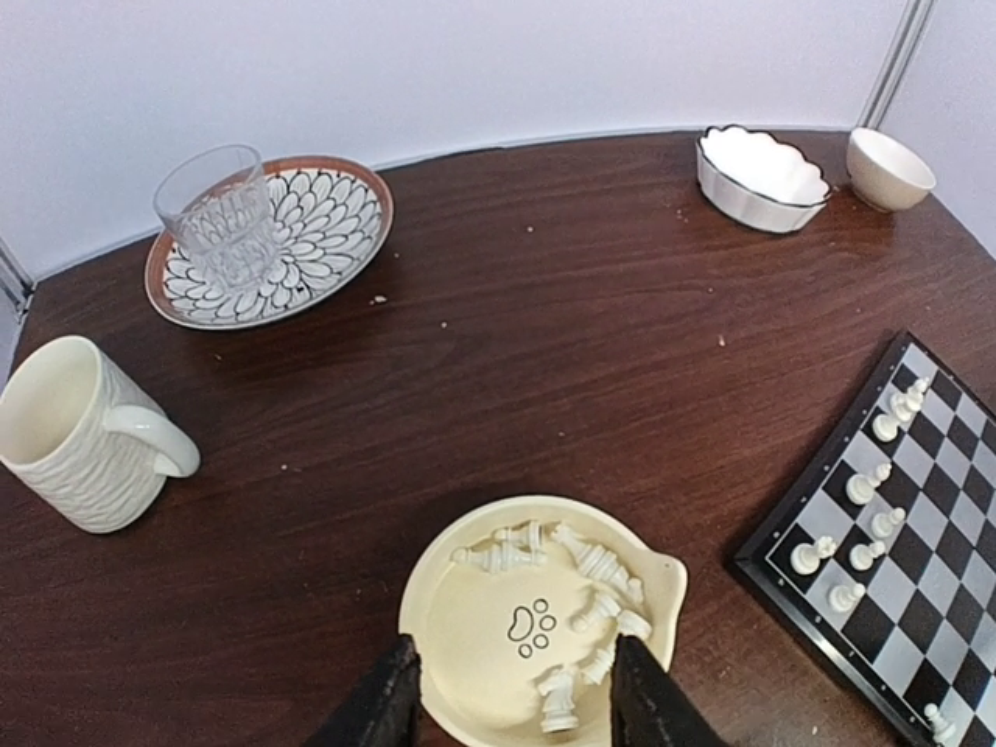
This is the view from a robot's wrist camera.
Prompt: Tell me the end-effector-frame translation to the board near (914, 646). No need to be exact. Reply in plain English.
Response: 24 cm right, 14 cm down and 8 cm forward.

Prompt: Give me the side offset to the scalloped white bowl near (763, 198), measured from the fingertips. No need to be exact. Reply in plain English.
Response: 21 cm right, approximately.

Prompt: what in-plane offset gets the end effector aligned with the patterned plate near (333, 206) in the wrist cam view
No need to be exact. Reply in plain English.
Response: Roughly 16 cm left and 6 cm up.

Prompt: How far does the scalloped white bowl near (763, 198) lie from the point of view of this shot? No need to be exact. Reply in plain English.
Response: Roughly 40 cm from the viewpoint.

Prompt: Depth to the patterned plate, please. No need to be exact. Reply in plain English.
Response: Its depth is about 41 cm.

Prompt: whats the distance gripper tips -> the white mug
No need to be exact. Reply in plain English.
Response: Roughly 26 cm.

Prompt: To aim the TCP right at the scalloped white bowl near (763, 198), is that up or down in the image? Reply in plain English.
Response: The gripper should go up.

